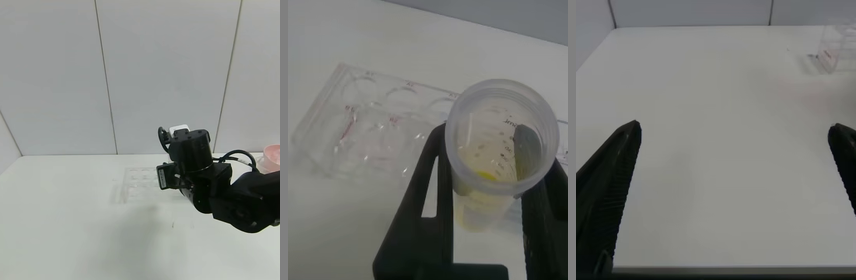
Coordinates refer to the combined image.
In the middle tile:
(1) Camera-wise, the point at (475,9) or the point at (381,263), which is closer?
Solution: The point at (381,263) is closer to the camera.
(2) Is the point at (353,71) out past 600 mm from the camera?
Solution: no
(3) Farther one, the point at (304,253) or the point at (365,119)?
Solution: The point at (365,119) sits farther back.
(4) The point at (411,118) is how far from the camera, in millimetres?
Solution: 293 mm or so.
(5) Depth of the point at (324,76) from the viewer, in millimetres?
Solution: The point at (324,76) sits about 333 mm away.
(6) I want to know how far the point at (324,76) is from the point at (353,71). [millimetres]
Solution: roughly 34 mm
